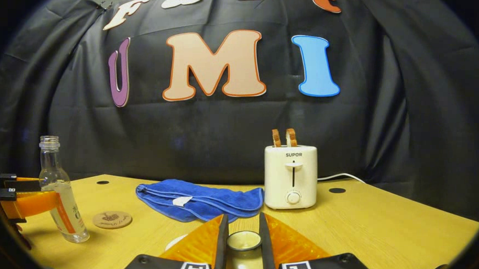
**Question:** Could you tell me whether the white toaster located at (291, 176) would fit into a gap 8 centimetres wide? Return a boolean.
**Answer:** False

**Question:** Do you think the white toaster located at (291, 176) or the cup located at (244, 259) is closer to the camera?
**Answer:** The cup.

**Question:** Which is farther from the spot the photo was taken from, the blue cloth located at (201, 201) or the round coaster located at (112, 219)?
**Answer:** The blue cloth.

